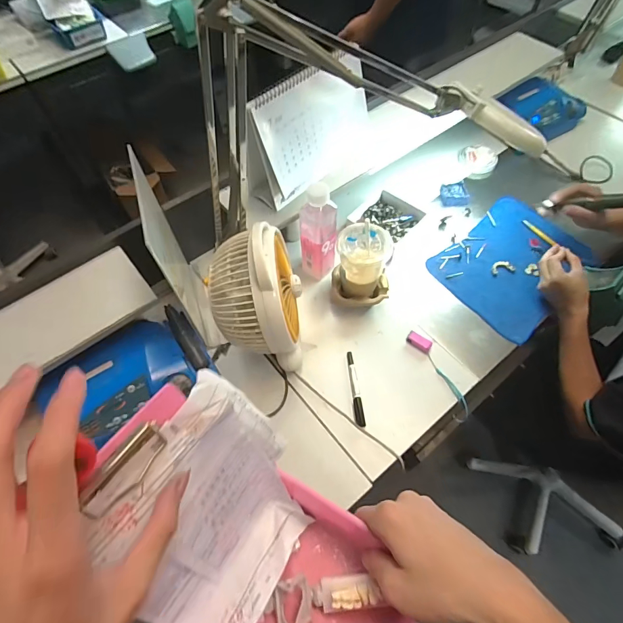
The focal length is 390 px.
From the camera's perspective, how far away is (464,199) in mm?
940

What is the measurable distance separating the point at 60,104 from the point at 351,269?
1.495 m

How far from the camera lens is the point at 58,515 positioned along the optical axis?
0.584ft

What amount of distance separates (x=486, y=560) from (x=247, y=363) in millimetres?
523

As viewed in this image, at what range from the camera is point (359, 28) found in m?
1.187

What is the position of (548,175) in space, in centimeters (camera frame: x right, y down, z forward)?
(62.0, -35.5, 101.6)

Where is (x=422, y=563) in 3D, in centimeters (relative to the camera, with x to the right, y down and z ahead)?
(8.1, 18.4, 28.4)

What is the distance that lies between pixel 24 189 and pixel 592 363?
7.022 ft

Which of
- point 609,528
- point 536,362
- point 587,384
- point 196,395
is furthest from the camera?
point 609,528

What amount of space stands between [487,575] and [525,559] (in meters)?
1.265

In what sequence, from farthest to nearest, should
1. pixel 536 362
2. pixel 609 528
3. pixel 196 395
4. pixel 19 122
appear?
pixel 19 122 > pixel 609 528 > pixel 536 362 > pixel 196 395

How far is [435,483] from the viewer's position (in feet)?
4.349

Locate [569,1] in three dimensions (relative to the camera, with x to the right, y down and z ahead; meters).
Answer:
(0.775, -0.932, 1.166)

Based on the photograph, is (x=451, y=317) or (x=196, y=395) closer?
(x=196, y=395)

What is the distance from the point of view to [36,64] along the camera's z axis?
138.0 cm

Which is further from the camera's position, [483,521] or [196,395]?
[483,521]

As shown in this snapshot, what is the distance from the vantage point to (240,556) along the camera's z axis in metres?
0.357

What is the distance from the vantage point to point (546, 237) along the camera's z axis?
860 millimetres

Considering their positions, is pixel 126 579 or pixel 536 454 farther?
pixel 536 454

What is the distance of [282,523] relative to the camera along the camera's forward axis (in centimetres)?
38.6

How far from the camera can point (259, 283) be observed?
1.828 feet

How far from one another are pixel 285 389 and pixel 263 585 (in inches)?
14.68

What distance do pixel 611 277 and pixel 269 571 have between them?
2.686ft
